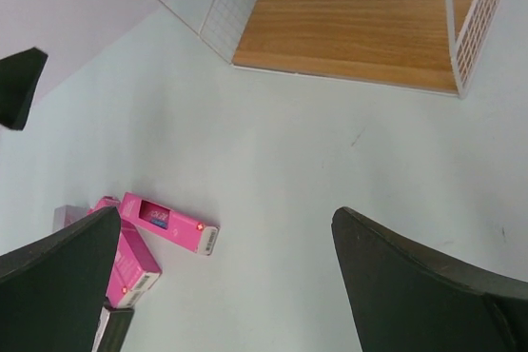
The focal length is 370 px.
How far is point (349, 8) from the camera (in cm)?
43.2
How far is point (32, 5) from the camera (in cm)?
63.3
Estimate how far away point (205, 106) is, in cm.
54.2
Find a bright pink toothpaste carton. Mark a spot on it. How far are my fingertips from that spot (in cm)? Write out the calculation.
Where the fingertips would meet: at (224, 213), depth ≈ 14.9 cm
Bright pink toothpaste carton: at (188, 232), depth ≈ 45.7 cm
Ahead = object depth − fingertip depth = 45.7 − 14.9 = 30.8 cm
Right of the fingertips ≈ -4.7 cm
Down from the fingertips ≈ 5.9 cm
Straight-line distance = √(ahead² + right² + down²) = √(30.8² + (-4.7)² + 5.9²) = 31.7 cm
